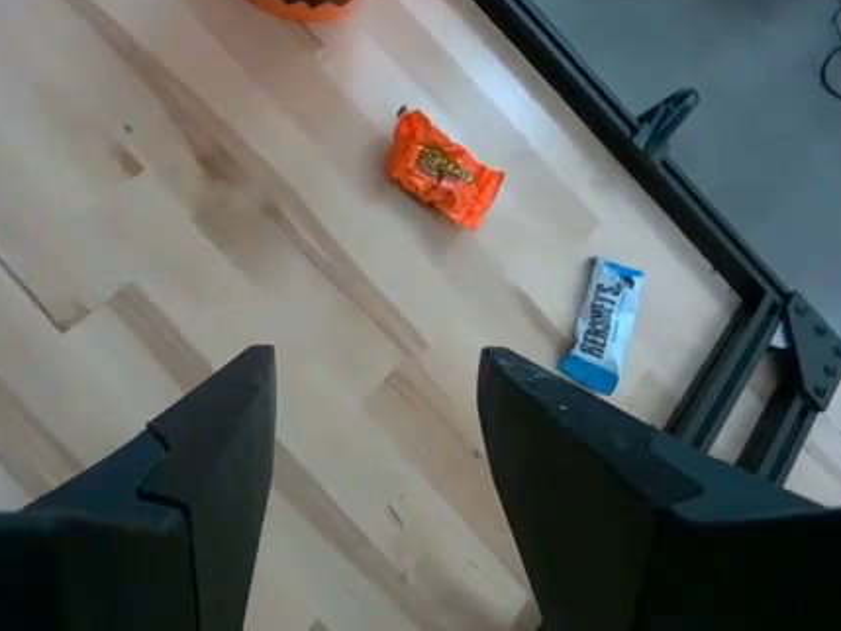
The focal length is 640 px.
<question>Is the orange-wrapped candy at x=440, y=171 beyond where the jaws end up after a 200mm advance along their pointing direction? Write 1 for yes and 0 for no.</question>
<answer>1</answer>
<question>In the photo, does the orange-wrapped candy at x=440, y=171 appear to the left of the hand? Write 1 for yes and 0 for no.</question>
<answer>0</answer>
